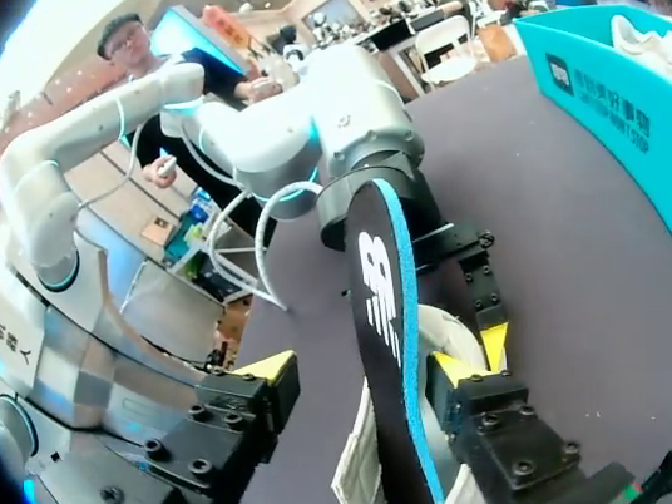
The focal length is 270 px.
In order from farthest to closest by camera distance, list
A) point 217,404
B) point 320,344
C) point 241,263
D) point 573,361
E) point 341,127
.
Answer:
point 241,263, point 320,344, point 341,127, point 573,361, point 217,404

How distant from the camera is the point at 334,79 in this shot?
0.239m

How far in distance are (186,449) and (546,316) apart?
242 millimetres

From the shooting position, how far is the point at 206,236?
6.017 feet

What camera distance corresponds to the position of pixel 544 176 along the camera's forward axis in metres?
0.225

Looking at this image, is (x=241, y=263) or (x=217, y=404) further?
(x=241, y=263)

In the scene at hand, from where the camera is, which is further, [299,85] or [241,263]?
[241,263]

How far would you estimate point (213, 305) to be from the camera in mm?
2414

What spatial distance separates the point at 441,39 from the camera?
1129 mm

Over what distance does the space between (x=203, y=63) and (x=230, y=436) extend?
1.141 m

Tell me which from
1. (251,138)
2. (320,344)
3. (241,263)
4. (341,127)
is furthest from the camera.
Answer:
(241,263)

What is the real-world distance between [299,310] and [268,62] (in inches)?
176.09

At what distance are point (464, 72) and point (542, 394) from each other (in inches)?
74.98

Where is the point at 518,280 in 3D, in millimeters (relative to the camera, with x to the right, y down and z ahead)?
(164, 25, 197)

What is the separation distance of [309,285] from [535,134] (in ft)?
1.353

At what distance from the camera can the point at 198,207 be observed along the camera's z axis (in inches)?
74.48

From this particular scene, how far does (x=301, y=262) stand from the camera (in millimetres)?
467

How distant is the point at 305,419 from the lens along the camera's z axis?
267 millimetres

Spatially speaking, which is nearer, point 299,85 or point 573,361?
point 573,361

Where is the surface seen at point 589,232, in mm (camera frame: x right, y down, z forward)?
(235, -20, 160)

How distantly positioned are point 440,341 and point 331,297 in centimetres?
23.8

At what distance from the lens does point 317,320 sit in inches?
13.86

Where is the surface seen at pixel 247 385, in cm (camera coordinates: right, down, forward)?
(-3.1, 4.5, 7.8)
